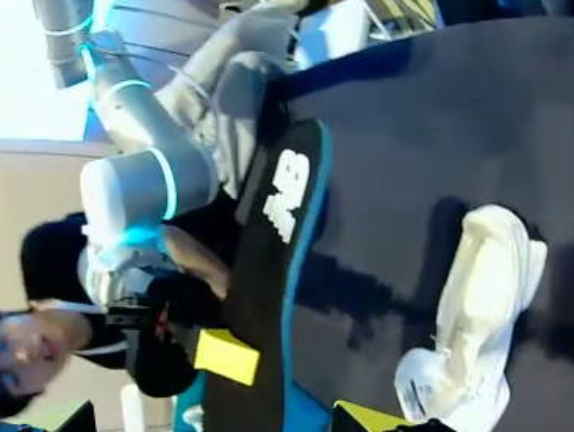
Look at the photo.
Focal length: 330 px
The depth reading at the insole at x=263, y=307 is 18cm.
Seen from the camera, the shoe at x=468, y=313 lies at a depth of 28cm.
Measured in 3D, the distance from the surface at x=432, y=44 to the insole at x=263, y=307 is 48cm.
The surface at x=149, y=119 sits 44cm from the camera.
